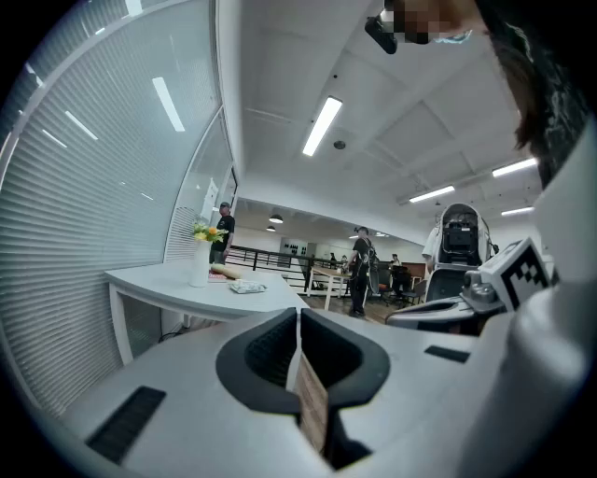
Of the point at (326, 263) and the point at (200, 175), nearest the camera position is the point at (200, 175).
Of the point at (343, 283) and the point at (345, 153), the more distant from the viewpoint is the point at (343, 283).
Checking the point at (175, 301) against the point at (232, 280), the farther from the camera turns out to be the point at (232, 280).
